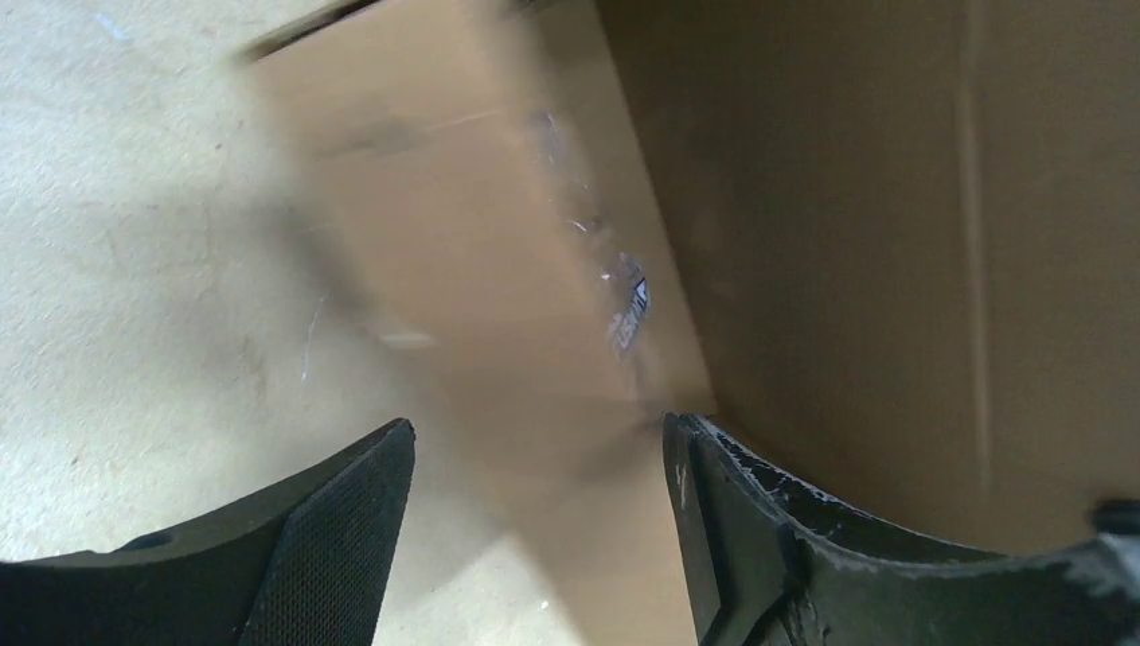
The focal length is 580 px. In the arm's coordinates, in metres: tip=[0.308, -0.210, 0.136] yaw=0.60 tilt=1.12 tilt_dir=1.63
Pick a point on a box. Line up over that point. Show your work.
Box: pixel (429, 94)
Where the gripper would land: (547, 422)
Error right in the picture: about -0.042 m
Error up in the picture: about 0.070 m
Picture right, in the arm's axes = (cos(yaw), sin(yaw)) = (cos(0.60), sin(0.60)) = (0.825, 0.565)
Picture up, in the arm's axes = (-sin(yaw), cos(yaw)) = (-0.565, 0.825)
Move = error right * picture right + error up * picture up = -0.042 * (0.825, 0.565) + 0.070 * (-0.565, 0.825) = (-0.074, 0.034) m
Target = tip + move = (0.308, -0.210) + (-0.074, 0.034) = (0.234, -0.176) m
Distance to move = sqrt((-0.074)^2 + 0.034^2) = 0.081 m
Already lined up (within 0.02 m)? 0.081 >= 0.02, so no
